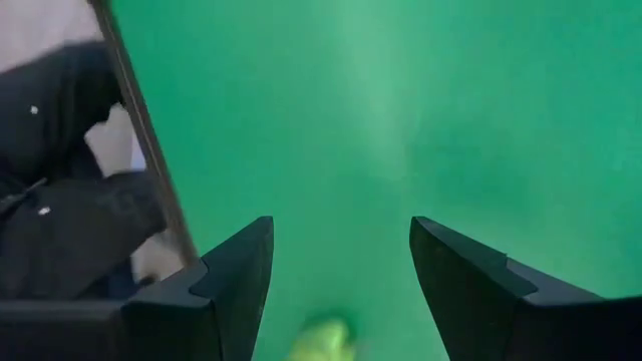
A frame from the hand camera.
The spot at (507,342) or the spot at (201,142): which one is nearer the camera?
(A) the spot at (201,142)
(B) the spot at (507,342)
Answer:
B
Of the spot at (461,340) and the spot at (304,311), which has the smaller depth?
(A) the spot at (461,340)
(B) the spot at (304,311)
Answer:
A
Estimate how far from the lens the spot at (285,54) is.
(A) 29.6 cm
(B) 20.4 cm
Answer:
B
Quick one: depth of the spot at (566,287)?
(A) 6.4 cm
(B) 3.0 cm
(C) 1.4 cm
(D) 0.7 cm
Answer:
A
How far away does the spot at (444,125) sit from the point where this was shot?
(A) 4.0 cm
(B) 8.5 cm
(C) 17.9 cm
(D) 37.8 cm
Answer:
C
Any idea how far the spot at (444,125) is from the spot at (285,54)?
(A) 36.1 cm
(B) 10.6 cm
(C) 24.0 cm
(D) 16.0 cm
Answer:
B
